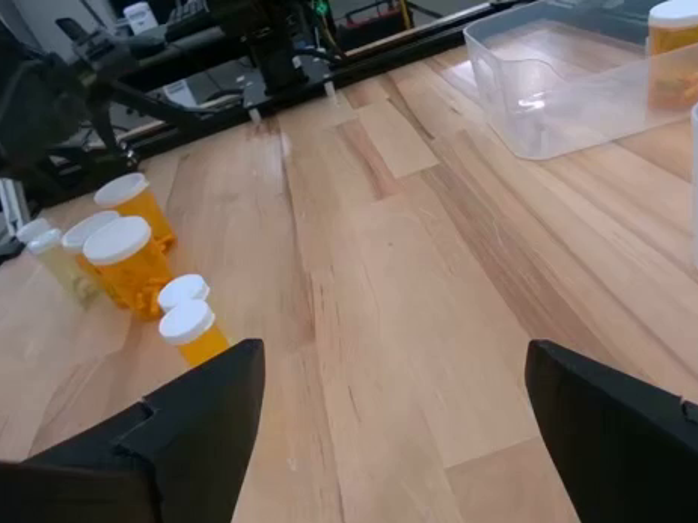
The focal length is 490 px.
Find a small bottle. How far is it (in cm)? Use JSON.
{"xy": [189, 330], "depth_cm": 23.7}
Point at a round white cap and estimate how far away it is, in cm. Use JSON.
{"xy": [122, 235], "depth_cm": 32.9}
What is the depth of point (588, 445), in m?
0.084
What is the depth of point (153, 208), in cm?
41.8
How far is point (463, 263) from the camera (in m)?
0.312
